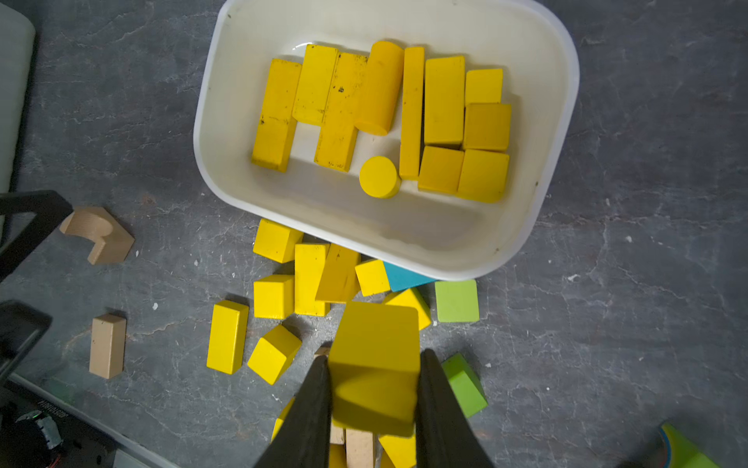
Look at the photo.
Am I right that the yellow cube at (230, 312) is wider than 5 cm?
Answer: No.
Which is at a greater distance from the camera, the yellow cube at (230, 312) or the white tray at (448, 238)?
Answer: The yellow cube.
